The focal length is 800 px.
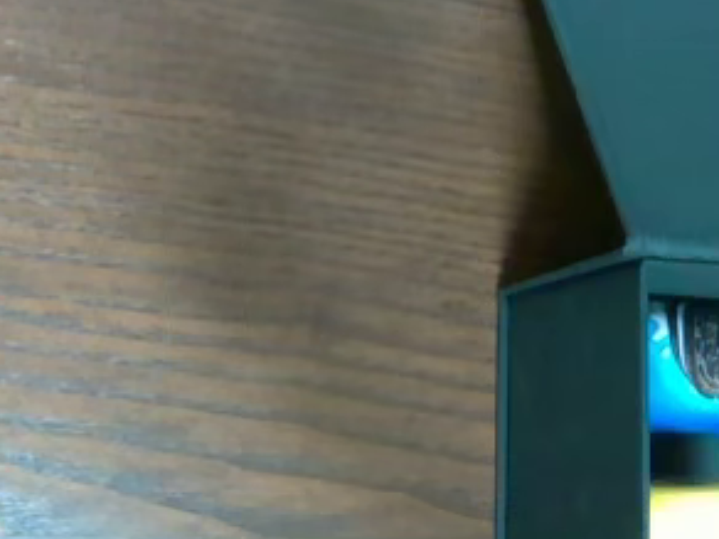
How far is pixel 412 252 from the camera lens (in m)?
0.281

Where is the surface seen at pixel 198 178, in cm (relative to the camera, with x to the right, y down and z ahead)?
(-5.4, -3.0, 26.6)

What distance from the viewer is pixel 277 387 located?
262mm

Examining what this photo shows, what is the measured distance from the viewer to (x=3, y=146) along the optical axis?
251mm

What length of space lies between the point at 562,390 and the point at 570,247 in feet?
0.235

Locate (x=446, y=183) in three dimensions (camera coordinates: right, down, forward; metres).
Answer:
(0.031, -0.030, 0.288)

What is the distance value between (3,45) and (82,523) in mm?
154

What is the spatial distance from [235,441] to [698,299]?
155mm

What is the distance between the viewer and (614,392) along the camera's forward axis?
219mm

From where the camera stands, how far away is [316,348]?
267mm

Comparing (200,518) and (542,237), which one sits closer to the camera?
(200,518)

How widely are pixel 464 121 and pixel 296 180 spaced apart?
66 mm

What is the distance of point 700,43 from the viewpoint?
0.273 m

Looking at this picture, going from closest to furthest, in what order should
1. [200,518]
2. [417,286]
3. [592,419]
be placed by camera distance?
[592,419] < [200,518] < [417,286]

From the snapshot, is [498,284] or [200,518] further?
[498,284]

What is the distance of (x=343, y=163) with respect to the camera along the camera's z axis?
279 millimetres

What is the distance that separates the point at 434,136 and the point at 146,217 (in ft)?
0.345

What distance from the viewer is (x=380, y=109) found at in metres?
0.286

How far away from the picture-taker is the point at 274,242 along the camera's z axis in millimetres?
269

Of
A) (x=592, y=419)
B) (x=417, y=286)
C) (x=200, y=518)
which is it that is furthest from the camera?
(x=417, y=286)

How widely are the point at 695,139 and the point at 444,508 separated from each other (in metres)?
0.142

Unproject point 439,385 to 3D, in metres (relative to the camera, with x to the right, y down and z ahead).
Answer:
(0.027, 0.040, 0.276)
